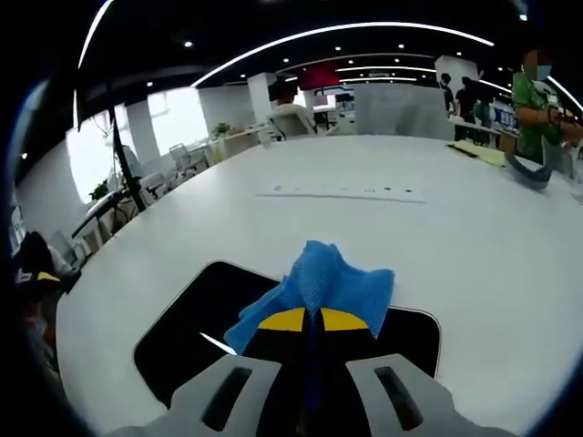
Depth to the blue cleaning cloth seen at x=321, y=289, please.
Options: 369 millimeters | 210 millimeters | 650 millimeters | 119 millimeters
-> 119 millimeters
What's the range from the camera to the thin pale strip seen at x=342, y=193?
Options: 298 millimeters | 420 millimeters
-> 298 millimeters
Depth estimate for the surface at x=308, y=139, please.
Options: 223 millimeters | 432 millimeters | 835 millimeters
-> 835 millimeters
Let me check the distance from the thin pale strip seen at x=342, y=193 to the surface at x=199, y=271.
Options: 233 millimeters | 402 millimeters
-> 233 millimeters
Which is the closer of the two, the surface at x=183, y=161 or the surface at x=199, y=271?
Options: the surface at x=199, y=271 | the surface at x=183, y=161
-> the surface at x=199, y=271
Report the depth value at the surface at x=184, y=102.
Options: 1614 millimeters | 7655 millimeters | 741 millimeters | 3514 millimeters
-> 3514 millimeters
Let me know the depth of the surface at x=438, y=289.
Options: 68 millimeters | 227 millimeters | 124 millimeters
-> 124 millimeters
the depth at the surface at x=444, y=244?
Options: 272 millimeters | 163 millimeters | 98 millimeters | 59 millimeters
-> 163 millimeters
